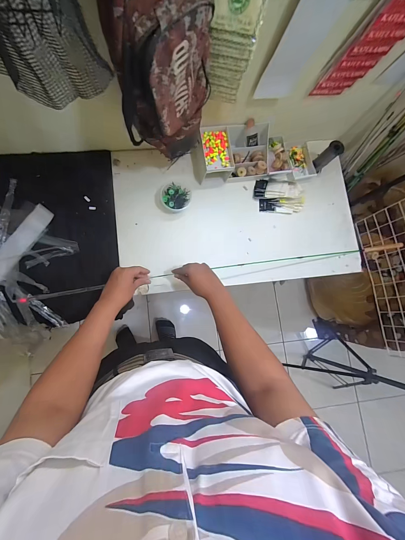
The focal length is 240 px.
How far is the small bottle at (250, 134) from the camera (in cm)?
79.4
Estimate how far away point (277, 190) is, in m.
0.819
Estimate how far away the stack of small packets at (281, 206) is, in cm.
83.9
